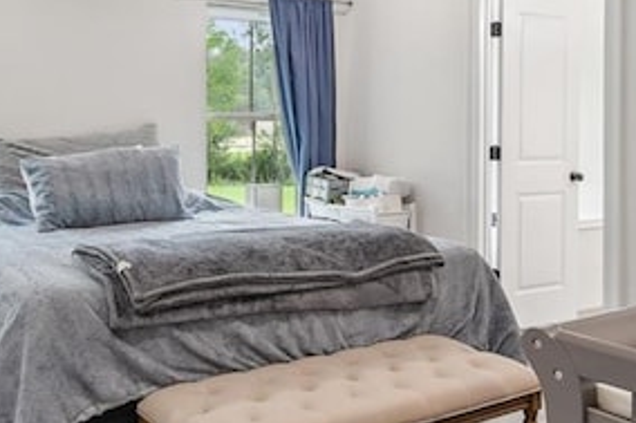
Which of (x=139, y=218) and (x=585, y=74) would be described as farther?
(x=585, y=74)

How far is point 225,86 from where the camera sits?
479 cm

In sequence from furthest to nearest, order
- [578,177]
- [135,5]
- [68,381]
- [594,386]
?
1. [578,177]
2. [135,5]
3. [68,381]
4. [594,386]

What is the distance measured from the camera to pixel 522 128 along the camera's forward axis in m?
4.67

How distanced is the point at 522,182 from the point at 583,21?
1.19 metres

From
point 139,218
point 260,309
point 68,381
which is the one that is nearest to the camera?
point 68,381

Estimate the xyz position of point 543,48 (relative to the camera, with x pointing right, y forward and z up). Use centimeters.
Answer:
(136, 472, 103)

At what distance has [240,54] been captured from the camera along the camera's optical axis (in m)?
4.89

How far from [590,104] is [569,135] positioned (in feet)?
1.96

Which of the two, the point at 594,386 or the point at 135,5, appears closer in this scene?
the point at 594,386

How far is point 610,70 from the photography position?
153 inches

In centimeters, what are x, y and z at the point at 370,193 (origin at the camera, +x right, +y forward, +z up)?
(31, 478, 13)

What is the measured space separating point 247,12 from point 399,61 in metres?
1.09

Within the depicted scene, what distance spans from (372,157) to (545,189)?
113 centimetres

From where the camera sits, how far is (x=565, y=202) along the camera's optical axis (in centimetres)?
497

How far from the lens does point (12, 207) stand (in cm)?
333

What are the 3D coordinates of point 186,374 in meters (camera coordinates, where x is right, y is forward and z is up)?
(-0.40, 2.10, -0.49)

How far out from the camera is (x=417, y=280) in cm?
267

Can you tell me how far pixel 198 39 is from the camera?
4.45 meters

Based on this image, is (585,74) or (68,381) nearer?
(68,381)

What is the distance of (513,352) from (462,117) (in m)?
1.97

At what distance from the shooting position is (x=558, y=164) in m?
4.88

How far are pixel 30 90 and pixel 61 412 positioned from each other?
2424 millimetres
